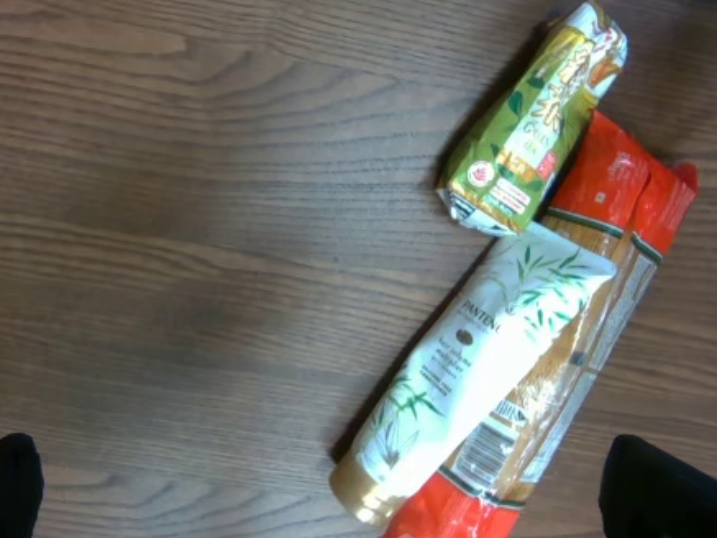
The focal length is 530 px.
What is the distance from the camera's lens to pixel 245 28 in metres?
0.321

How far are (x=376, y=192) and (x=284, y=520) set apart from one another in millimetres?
236

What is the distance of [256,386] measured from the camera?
1.152 ft

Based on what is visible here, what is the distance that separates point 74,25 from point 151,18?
1.80 inches

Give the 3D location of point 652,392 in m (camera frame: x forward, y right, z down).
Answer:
(0.399, 0.210, 0.089)

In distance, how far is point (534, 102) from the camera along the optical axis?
1.010 feet

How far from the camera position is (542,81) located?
0.308 metres

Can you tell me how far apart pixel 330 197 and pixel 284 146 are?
0.141 feet

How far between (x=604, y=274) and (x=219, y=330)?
23.4cm

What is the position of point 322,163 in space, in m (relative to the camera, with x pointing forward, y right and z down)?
(0.339, -0.024, -0.067)

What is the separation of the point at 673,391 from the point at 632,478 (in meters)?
0.372

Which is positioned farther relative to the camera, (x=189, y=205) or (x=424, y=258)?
(x=424, y=258)

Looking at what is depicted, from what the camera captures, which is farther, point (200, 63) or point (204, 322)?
point (204, 322)

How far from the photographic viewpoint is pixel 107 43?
0.309 metres

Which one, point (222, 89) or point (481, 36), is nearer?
point (222, 89)

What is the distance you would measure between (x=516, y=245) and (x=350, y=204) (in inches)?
4.15

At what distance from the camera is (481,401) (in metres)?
0.325

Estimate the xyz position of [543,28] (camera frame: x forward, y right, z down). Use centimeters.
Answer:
(35.0, 11.7, -15.3)

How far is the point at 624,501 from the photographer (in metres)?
0.085

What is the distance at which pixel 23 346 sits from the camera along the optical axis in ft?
1.062

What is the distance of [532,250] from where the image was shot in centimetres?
32.9
